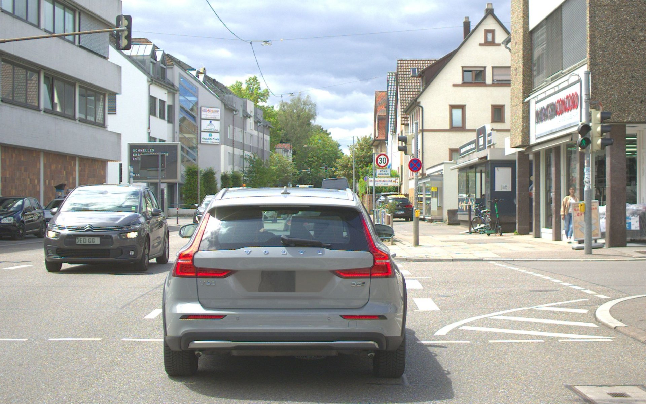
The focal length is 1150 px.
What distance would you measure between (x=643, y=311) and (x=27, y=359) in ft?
22.9

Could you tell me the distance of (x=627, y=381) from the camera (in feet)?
29.5

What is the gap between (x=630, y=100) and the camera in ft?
85.7

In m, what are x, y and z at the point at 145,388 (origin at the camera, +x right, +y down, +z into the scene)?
(-1.32, 1.41, 8.64)

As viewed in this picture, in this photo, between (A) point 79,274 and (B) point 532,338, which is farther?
(A) point 79,274

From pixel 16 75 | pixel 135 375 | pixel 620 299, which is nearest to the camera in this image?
pixel 135 375

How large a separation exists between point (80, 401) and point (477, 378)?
10.3 ft

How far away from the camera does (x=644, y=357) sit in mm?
10222

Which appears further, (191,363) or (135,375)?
(135,375)

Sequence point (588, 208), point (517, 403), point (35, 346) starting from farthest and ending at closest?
point (588, 208) → point (35, 346) → point (517, 403)

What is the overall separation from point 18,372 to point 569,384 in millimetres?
4378

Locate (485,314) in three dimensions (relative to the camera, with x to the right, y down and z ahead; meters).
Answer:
(1.94, 1.37, 13.60)

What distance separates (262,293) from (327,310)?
0.47 meters

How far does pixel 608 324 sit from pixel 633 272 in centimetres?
760

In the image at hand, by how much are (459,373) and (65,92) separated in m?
50.1

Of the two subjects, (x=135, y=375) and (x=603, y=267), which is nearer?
(x=135, y=375)

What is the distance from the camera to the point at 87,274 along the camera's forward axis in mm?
20388

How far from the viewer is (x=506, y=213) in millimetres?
43199

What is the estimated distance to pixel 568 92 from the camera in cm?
3154

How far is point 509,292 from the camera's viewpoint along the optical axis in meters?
16.1

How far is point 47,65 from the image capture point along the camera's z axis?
166 ft

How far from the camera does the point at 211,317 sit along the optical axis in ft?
25.9

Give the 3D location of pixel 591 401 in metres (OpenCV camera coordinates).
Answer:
(1.93, 1.44, 8.20)
